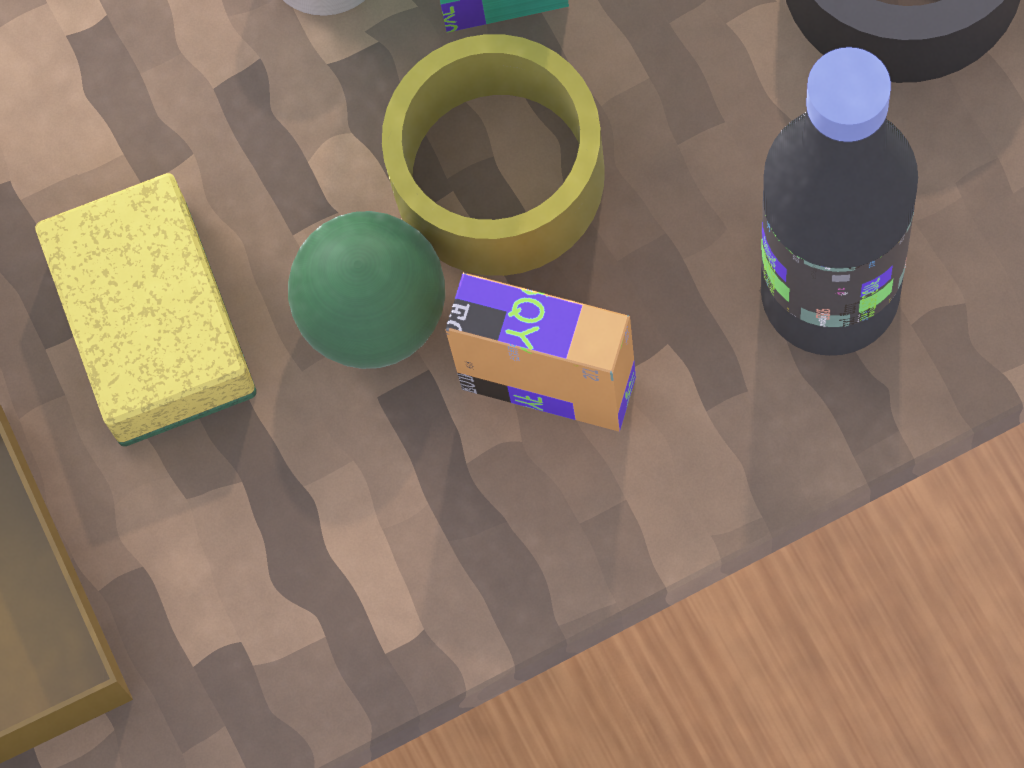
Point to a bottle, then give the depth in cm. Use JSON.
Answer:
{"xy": [837, 210], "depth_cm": 123.4}

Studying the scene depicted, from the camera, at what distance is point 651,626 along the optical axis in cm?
229.9

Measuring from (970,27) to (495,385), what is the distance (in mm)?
253

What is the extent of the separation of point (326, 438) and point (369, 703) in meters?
0.12

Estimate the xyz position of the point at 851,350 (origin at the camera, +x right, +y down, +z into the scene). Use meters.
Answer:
(0.145, -0.014, 1.381)

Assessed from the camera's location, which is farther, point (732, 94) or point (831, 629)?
point (831, 629)

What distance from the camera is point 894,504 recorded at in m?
2.31

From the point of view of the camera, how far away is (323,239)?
1351 mm

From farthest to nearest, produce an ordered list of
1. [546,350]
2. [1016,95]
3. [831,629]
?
[831,629] > [1016,95] > [546,350]

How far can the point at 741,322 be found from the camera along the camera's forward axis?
1.39 m

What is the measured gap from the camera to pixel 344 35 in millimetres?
1442

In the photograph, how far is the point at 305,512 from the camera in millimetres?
1379

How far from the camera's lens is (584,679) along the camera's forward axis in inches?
90.21

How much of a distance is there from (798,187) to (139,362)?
0.995 ft

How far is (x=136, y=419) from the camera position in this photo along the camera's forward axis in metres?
1.36

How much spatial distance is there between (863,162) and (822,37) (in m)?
0.21

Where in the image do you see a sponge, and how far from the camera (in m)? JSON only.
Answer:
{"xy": [145, 310], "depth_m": 1.371}

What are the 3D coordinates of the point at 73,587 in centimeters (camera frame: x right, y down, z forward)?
(-18.1, 8.4, 133.7)
